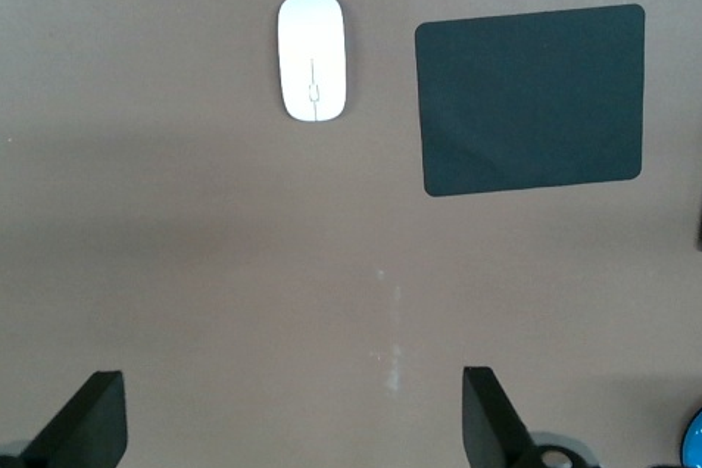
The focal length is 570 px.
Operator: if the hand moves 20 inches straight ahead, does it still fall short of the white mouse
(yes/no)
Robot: no
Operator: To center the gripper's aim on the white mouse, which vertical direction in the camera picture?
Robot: up
